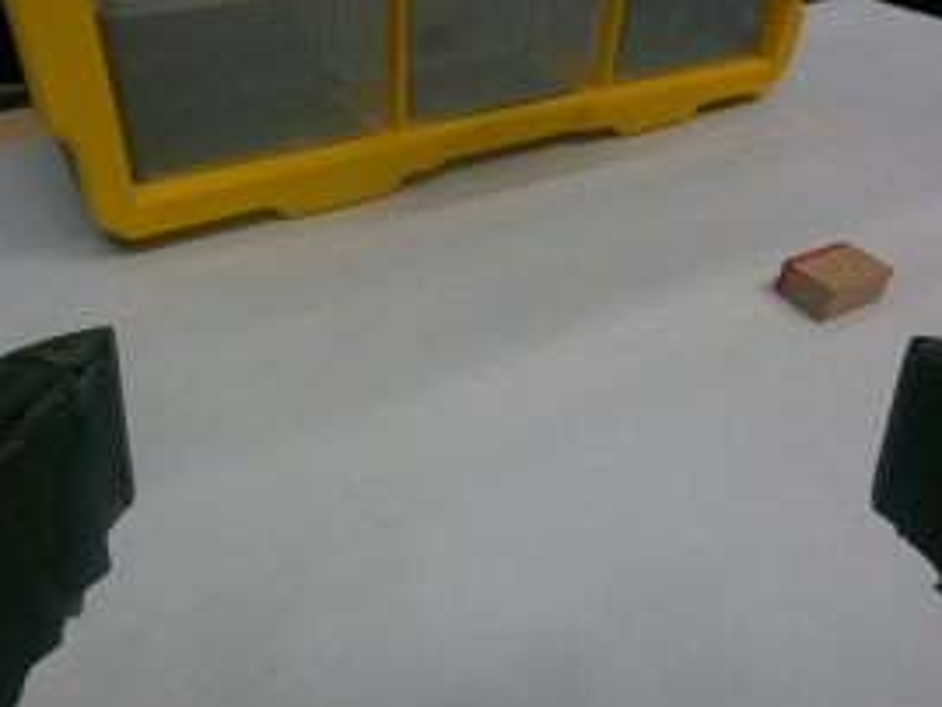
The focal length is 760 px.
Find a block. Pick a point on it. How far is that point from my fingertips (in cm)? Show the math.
Where the fingertips would meet: pixel (495, 383), depth ≈ 11.4 cm
Block: pixel (838, 281), depth ≈ 28.5 cm
Forward = object depth − fingertip depth = 28.5 − 11.4 = 17.1 cm
Right of the fingertips ≈ 14.4 cm
Down from the fingertips ≈ -2.7 cm
Straight-line distance = √(forward² + right² + down²) = √(17.1² + 14.4² + (-2.7)²) = 22.5 cm
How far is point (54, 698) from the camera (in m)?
0.172
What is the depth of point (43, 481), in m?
0.071
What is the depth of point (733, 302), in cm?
29.8
